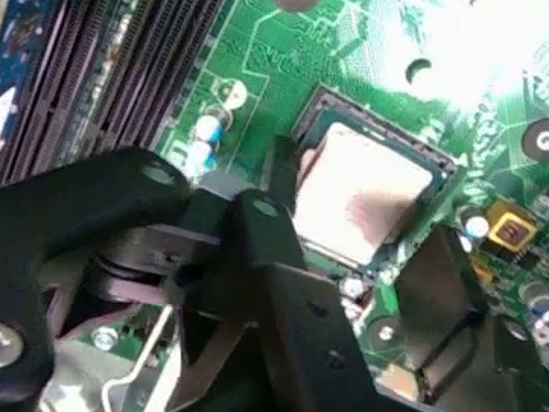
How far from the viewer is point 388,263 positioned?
0.566ft

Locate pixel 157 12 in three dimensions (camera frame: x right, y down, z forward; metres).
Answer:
(-0.026, -0.043, 0.139)

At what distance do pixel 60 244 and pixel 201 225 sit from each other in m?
0.03

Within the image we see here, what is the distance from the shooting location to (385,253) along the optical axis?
6.67 inches

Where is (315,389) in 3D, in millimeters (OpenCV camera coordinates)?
(5, 22, 72)

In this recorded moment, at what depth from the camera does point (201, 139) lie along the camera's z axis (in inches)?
5.88

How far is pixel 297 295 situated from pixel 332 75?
0.08 m

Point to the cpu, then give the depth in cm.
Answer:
(359, 195), 15.8 cm

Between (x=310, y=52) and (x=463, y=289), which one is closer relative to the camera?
(x=463, y=289)

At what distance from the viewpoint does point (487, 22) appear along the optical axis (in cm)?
14.1

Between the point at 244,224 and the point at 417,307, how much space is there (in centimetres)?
5.5

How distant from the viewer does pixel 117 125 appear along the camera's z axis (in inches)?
5.95

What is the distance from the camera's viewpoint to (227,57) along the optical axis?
0.15m

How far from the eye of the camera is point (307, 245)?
6.59 inches

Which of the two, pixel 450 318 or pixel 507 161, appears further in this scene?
pixel 507 161

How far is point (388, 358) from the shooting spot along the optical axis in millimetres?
193

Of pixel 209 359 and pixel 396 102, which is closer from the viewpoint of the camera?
pixel 209 359

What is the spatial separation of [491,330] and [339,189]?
0.06m
